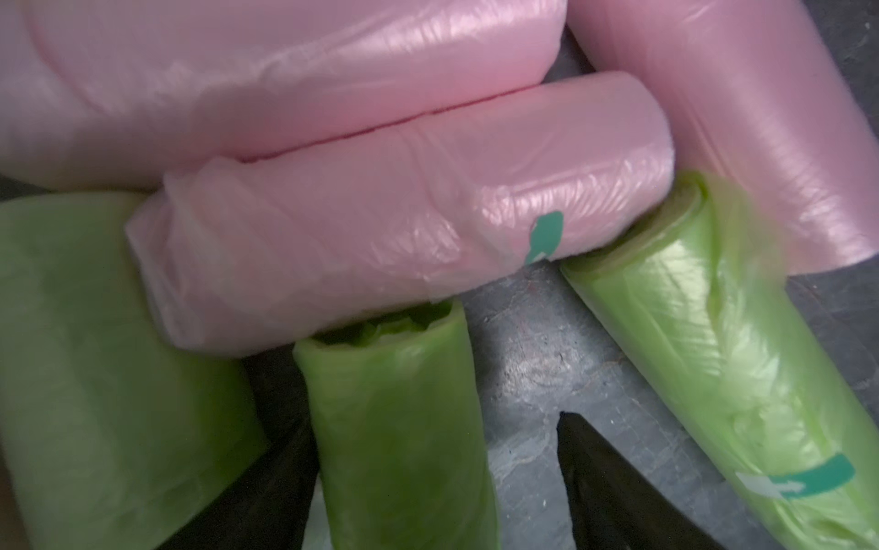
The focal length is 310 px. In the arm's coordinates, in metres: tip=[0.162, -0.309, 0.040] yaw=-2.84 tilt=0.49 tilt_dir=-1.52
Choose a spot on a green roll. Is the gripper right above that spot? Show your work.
Green roll: at (395, 429)
Spot straight below the gripper: (438, 437)
Gap right in the picture ≈ -0.013 m
Gap up in the picture ≈ 0.012 m
Picture right, in the arm's axes = (cos(yaw), sin(yaw)) = (cos(-2.84), sin(-2.84)) = (-0.955, -0.297)
Picture up, in the arm's axes = (-sin(yaw), cos(yaw)) = (0.297, -0.955)
Move = gap right × picture right + gap up × picture up = -0.013 × (-0.955, -0.297) + 0.012 × (0.297, -0.955) = (0.016, -0.008) m
New position = tip + move = (0.162, -0.309) + (0.016, -0.008) = (0.178, -0.317) m
Length of the move = √(0.016² + (-0.008)²) = 0.018 m
Lined up (within 0.02 m)? 0.018 < 0.02, so yes
